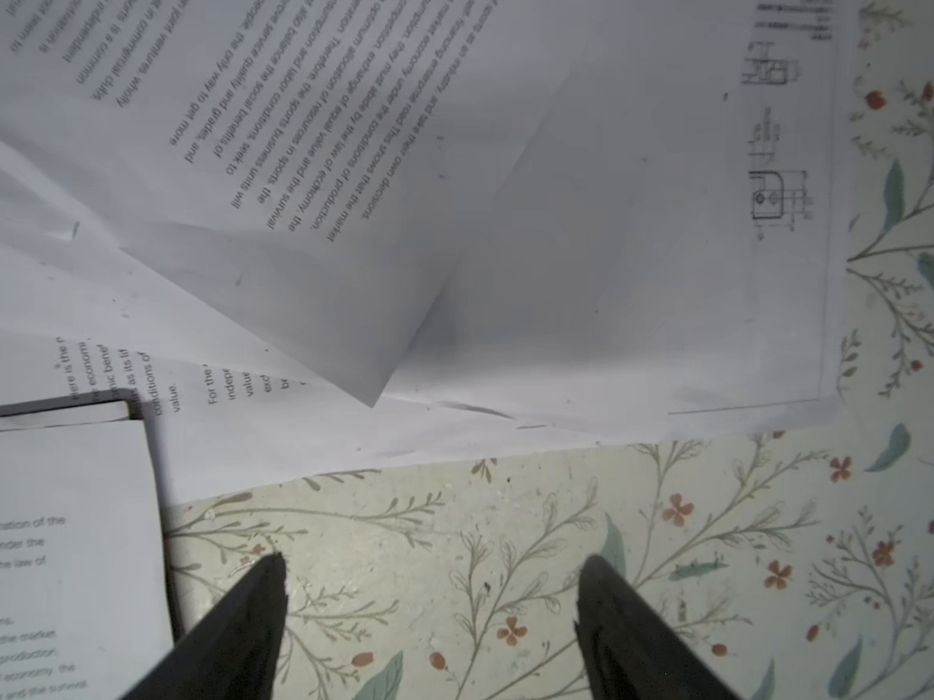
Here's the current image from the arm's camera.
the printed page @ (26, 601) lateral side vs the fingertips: left
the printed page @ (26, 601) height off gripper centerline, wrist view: down by 48 mm
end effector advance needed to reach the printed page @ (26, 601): 27 mm
